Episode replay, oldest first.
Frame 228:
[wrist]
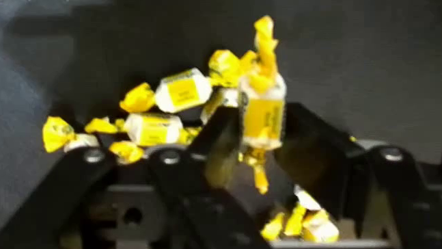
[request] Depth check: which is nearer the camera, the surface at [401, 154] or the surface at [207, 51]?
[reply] The surface at [401, 154].
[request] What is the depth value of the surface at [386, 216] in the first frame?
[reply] About 10.3cm.
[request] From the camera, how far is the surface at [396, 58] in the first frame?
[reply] About 25.9cm.
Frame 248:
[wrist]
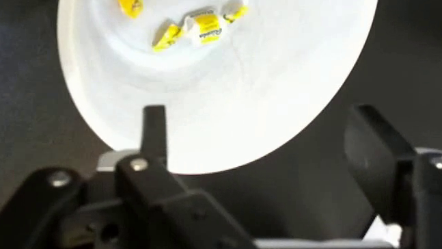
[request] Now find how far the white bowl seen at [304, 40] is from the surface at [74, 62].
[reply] About 14.0cm.
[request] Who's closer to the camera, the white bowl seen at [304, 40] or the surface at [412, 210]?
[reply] The surface at [412, 210].
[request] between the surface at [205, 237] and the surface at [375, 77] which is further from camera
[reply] The surface at [375, 77].
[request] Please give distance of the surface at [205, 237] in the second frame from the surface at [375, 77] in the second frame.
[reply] About 35.4cm.
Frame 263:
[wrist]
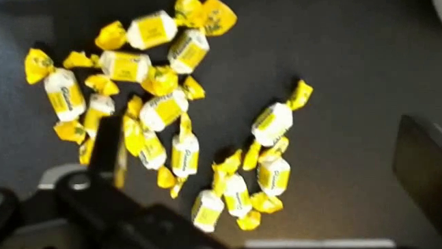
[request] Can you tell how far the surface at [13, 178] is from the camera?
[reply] About 27.9cm.
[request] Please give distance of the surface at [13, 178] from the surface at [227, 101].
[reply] About 13.0cm.
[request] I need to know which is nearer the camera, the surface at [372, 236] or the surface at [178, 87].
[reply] The surface at [178, 87].
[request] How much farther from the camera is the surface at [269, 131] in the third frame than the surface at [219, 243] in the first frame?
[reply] 20.3cm.
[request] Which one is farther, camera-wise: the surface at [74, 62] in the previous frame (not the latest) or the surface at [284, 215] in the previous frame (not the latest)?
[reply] The surface at [284, 215] in the previous frame (not the latest).
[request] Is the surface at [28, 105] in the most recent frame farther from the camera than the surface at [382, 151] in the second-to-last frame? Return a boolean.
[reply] True
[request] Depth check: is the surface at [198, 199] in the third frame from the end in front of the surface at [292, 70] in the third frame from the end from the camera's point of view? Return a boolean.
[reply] True
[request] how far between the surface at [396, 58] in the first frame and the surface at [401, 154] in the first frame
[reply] About 13.9cm.
